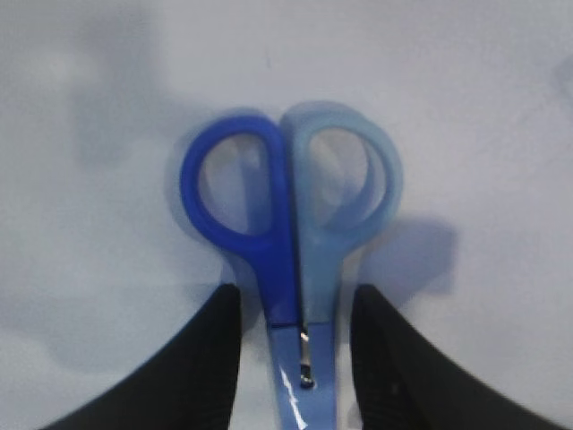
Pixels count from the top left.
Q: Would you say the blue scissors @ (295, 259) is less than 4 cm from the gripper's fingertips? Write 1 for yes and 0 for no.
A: 1
